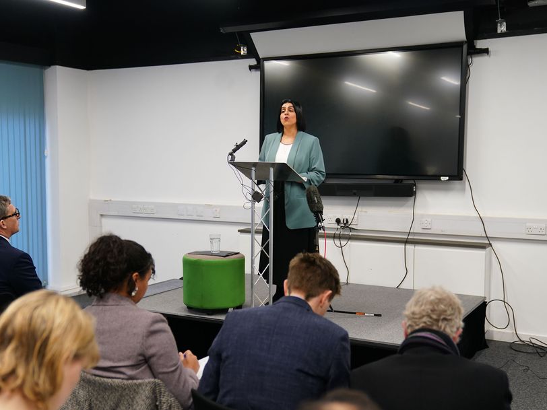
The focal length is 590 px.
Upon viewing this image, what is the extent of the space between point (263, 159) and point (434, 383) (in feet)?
8.08

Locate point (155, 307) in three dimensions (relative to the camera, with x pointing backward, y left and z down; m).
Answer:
(-3.92, 0.78, 0.68)

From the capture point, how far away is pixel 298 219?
3.76 m

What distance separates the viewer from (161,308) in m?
3.89

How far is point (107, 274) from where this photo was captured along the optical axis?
203cm

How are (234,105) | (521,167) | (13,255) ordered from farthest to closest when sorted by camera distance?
(234,105) → (521,167) → (13,255)

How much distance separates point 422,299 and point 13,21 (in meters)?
5.43

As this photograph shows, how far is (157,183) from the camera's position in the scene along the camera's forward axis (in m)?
6.34

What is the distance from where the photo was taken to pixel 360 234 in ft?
17.3

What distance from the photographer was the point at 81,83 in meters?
6.51

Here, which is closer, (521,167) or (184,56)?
(521,167)

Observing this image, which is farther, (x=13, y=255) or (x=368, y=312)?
(x=368, y=312)

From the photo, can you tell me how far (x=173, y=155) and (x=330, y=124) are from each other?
1836 mm

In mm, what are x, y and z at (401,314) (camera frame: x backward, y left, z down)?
(-3834, -826, 707)

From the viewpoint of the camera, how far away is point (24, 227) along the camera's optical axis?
612cm

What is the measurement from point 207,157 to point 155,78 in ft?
3.49

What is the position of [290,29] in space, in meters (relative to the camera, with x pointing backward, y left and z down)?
(-5.21, -0.14, -1.54)

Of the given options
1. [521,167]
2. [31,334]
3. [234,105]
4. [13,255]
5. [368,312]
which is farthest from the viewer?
[234,105]

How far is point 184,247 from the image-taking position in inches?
244

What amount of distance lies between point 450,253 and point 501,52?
164cm

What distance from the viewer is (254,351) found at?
190 cm

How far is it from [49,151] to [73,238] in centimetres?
98

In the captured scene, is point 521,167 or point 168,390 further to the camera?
point 521,167
